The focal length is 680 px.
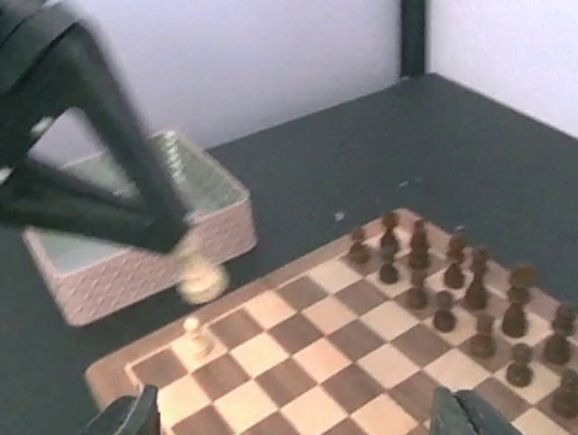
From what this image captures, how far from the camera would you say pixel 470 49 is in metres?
0.825

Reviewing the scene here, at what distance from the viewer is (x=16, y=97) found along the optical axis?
0.193 meters

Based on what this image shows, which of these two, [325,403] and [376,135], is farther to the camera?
[376,135]

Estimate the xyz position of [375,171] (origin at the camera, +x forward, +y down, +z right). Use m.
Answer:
(0.676, -0.046, 0.086)

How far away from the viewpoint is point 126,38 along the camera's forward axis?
2.359ft

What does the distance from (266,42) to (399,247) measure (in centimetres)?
38.2

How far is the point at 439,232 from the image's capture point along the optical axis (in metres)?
0.540

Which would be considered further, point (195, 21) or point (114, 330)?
point (195, 21)

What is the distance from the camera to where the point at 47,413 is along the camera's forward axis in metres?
0.457

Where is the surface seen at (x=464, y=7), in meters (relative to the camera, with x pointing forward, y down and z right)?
(0.806, -0.253, 0.212)

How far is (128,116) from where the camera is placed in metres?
0.213

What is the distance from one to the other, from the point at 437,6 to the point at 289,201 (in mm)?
374

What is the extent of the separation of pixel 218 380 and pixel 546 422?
197 mm

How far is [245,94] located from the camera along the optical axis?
823 mm

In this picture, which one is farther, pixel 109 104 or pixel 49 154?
pixel 49 154

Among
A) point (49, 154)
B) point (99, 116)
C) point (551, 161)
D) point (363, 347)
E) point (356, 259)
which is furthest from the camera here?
point (49, 154)

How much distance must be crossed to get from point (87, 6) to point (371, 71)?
0.389m

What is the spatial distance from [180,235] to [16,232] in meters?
0.473

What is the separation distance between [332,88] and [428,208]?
321 millimetres

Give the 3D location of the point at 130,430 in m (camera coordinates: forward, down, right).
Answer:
(0.079, 0.025, -0.019)

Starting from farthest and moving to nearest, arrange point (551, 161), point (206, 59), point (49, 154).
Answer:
point (206, 59) → point (49, 154) → point (551, 161)

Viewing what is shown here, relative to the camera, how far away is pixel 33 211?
21.3 centimetres

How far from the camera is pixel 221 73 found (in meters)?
0.794
